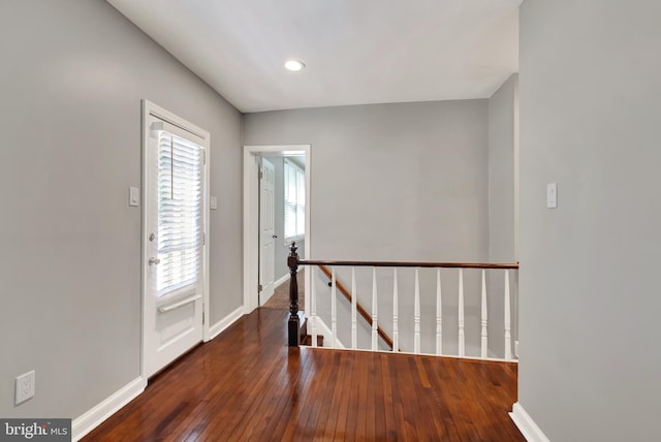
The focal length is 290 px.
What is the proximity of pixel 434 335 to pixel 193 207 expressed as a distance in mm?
2829

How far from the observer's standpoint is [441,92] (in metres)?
2.99

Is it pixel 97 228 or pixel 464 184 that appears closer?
pixel 97 228

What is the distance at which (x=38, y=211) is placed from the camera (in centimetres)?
137

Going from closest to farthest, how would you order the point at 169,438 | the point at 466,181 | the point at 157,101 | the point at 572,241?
the point at 572,241 < the point at 169,438 < the point at 157,101 < the point at 466,181

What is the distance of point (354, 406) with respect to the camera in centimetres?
179

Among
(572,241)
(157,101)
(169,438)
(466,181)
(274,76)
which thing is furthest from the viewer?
(466,181)

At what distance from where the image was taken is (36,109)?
136 cm

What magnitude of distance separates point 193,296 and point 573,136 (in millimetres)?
2824

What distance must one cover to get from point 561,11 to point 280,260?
4646 mm

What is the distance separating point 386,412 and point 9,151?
2.30m

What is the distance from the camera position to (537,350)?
1542 mm

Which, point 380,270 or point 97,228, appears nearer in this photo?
point 97,228

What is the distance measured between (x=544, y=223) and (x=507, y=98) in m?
1.80

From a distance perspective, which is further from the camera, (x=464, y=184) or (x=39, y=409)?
(x=464, y=184)

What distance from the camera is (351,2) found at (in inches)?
67.4

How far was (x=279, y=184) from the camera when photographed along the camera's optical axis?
16.6ft

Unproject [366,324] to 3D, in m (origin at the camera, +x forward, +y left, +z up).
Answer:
(3.34, -0.41, -1.19)

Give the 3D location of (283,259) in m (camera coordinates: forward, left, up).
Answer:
(5.31, 0.86, -0.71)

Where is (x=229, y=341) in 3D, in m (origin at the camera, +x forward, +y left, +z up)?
(2.78, 0.96, -1.15)

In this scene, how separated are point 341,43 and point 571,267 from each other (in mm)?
1975

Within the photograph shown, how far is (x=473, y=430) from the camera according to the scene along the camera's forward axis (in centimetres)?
160

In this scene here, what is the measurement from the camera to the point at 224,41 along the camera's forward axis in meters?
2.08
